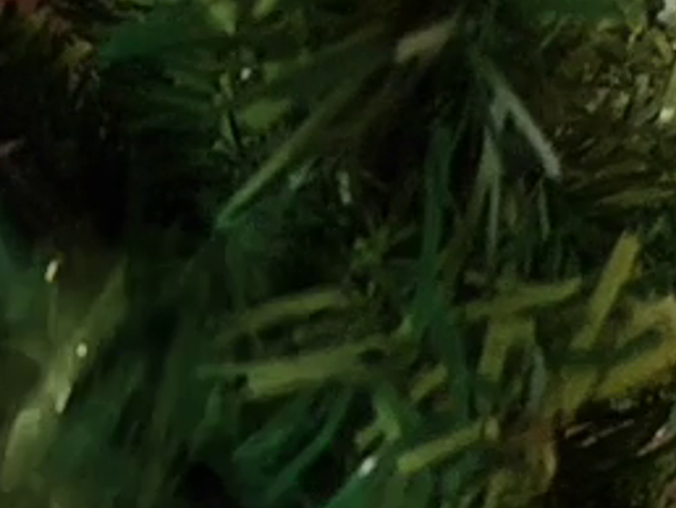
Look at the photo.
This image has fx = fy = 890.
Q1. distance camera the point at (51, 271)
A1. 3.5 in.

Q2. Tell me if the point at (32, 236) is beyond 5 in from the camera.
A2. No.

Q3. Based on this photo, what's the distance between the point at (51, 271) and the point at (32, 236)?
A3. Looks like 0.2 in.

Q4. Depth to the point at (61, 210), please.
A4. Maybe 3.7 in.

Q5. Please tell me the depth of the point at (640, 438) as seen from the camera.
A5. Roughly 4.2 in.

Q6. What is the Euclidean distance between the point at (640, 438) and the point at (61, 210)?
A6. Looks like 3.0 in.

